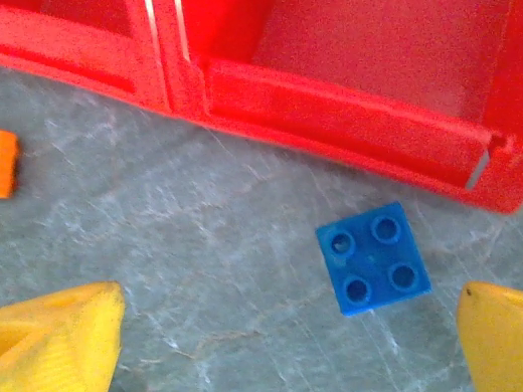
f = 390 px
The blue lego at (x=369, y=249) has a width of 3.1 centimeters.
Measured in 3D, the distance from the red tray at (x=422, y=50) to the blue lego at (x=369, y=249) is 8.4 centimeters.
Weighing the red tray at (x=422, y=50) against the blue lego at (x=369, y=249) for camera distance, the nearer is the blue lego.
